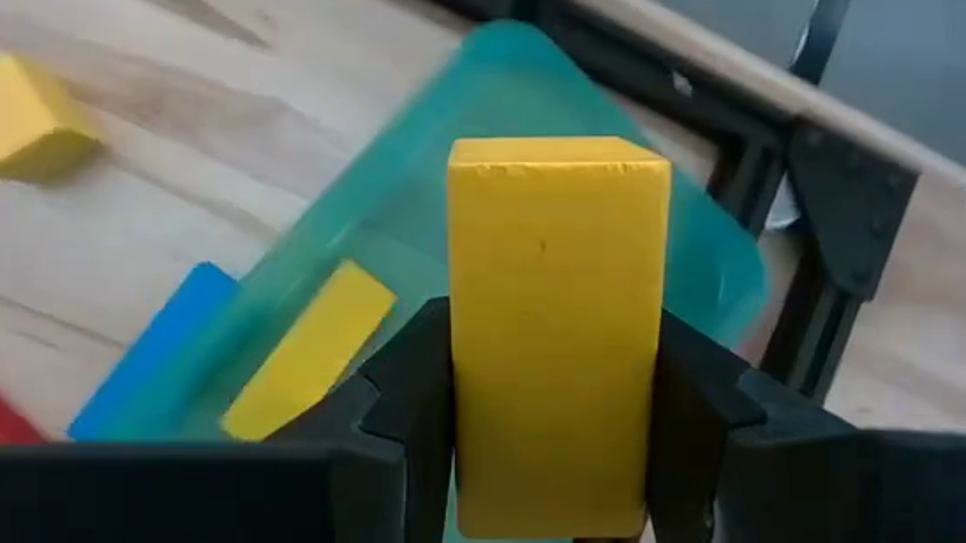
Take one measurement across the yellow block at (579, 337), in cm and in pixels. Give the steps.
Actual size ~ 2.8 cm
Endpoints: (452, 337), (656, 337)
Size in pixels = 656 - 452 = 204 px
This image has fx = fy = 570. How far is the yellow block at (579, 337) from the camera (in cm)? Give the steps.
Depth = focal length * actual size / size in pixels = 570 * 2.8 / 204 = 7.8 cm
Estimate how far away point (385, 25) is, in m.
0.24
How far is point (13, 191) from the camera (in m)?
0.21
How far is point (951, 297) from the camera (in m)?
0.28
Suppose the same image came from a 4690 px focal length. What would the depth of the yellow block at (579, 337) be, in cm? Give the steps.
Depth = focal length * actual size / size in pixels = 4690 * 2.8 / 204 = 64.4 cm
